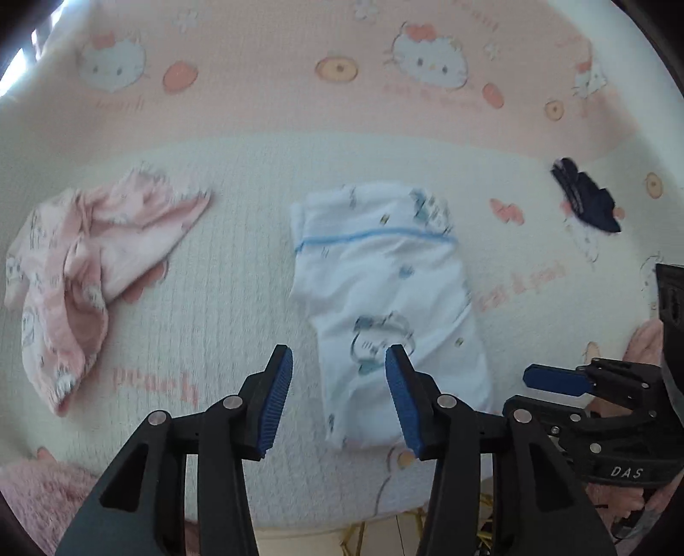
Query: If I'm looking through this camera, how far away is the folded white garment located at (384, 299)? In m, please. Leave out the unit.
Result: 0.174
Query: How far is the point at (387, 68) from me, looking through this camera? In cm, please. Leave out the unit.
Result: 34.2
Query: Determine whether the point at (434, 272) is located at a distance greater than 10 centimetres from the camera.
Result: Yep
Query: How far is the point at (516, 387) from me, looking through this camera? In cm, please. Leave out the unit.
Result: 18.7
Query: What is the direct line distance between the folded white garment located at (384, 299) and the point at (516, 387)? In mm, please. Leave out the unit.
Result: 157
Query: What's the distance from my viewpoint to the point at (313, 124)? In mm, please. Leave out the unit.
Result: 317
